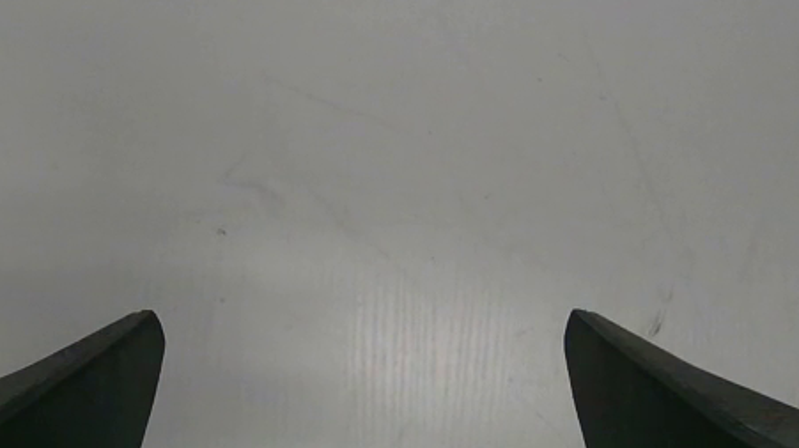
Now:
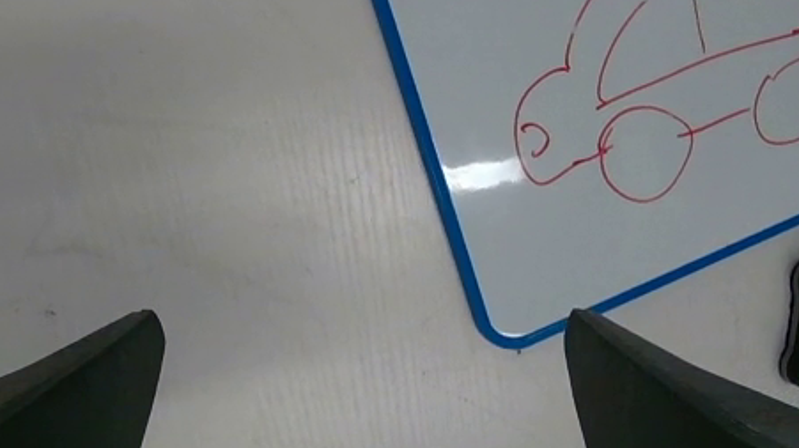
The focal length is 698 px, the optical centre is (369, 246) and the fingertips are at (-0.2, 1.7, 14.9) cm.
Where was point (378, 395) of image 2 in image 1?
[466, 387]
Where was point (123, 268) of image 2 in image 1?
[288, 211]
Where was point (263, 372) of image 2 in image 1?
[375, 333]
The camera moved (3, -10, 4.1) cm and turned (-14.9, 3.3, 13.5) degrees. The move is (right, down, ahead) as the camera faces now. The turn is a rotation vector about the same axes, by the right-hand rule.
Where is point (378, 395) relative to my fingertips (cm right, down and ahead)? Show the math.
Same point in image 1: (466, 387)
Lens distortion: small
Corrected for the turn = (466, 387) rotated by (14.9, -3.3, -13.5) degrees = (433, 184)
Disparity in y = 184 - 395 = -211 px
Pixels from centre = 184 - 246 = -62 px
Depth = (focal length * move down - pixels from centre * move ahead) / disparity = (698 * (-10) - (-62) * 4.1) / (-211) = (-6980 - (-254.2)) / (-211) = -6725.8 / (-211) = 31.9 cm
Right of the camera = (x - centre x) * depth / focal length = (378 - 369) * 31.9 / 698 = 0.4 cm
Down from the camera = (y - centre y) * depth / focal length = (395 - 246) * 31.9 / 698 = 6.8 cm
From the fingertips = (right, down, depth) - fingertips = (0.4, 6.8, 31.9) - (-0.2, 1.7, 14.9) = (0.6, 5.1, 17.0) cm
If I closed now, would that point be between the fingertips? no
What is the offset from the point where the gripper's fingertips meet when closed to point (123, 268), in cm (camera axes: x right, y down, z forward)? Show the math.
Same point in image 1: (288, 211)
Lens distortion: small
Corrected for the turn = (288, 211) rotated by (14.9, -3.3, -13.5) degrees = (214, 49)
Disparity in y = 49 - 268 = -219 px
Pixels from centre = 49 - 246 = -197 px
Depth = (focal length * move down - pixels from centre * move ahead) / disparity = (698 * (-10) - (-197) * 4.1) / (-219) = (-6980 - (-807.7)) / (-219) = -6172.3 / (-219) = 28.2 cm
Right of the camera = (x - centre x) * depth / focal length = (123 - 369) * 28.2 / 698 = -9.9 cm
Down from the camera = (y - centre y) * depth / focal length = (268 - 246) * 28.2 / 698 = 0.9 cm
From the fingertips = (right, down, depth) - fingertips = (-9.9, 0.9, 28.2) - (-0.2, 1.7, 14.9) = (-9.7, -0.8, 13.3) cm
If I closed now, would that point be between the fingertips? no
